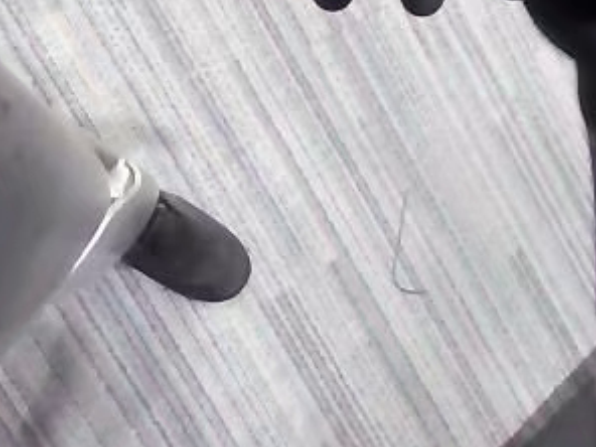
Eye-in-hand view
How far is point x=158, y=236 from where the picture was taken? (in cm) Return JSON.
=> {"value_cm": 52.0}
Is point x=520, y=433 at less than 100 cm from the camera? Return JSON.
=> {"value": true}
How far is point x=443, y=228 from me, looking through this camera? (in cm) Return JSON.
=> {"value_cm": 64.2}
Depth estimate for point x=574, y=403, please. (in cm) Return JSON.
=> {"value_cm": 64.5}
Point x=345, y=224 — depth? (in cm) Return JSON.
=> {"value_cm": 61.3}
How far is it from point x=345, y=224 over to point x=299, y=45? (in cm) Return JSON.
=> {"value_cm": 18.6}
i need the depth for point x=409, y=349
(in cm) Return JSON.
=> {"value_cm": 62.4}
